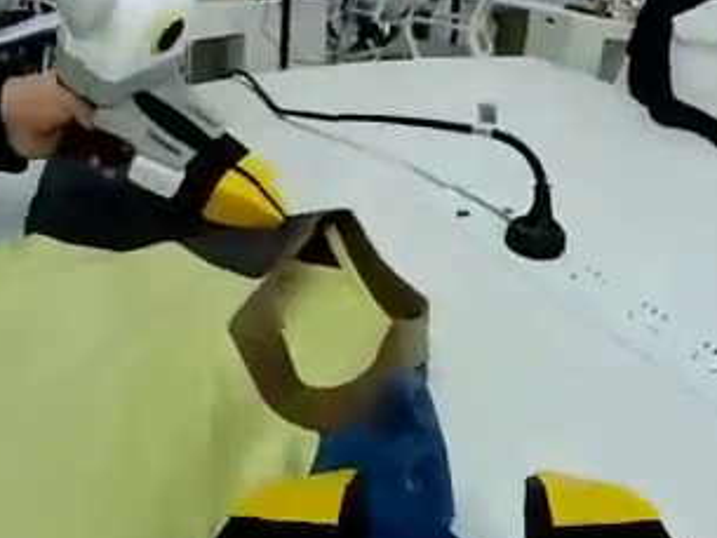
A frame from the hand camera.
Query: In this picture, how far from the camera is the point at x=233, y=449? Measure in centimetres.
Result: approx. 16.2cm
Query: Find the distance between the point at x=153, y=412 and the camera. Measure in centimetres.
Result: approx. 17.3cm
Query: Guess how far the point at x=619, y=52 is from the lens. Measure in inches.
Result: approx. 117.9in
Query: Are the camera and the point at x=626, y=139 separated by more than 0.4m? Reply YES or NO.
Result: YES
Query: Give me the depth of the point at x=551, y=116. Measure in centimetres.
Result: approx. 53.5cm
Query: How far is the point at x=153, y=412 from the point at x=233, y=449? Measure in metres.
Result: approx. 0.037m
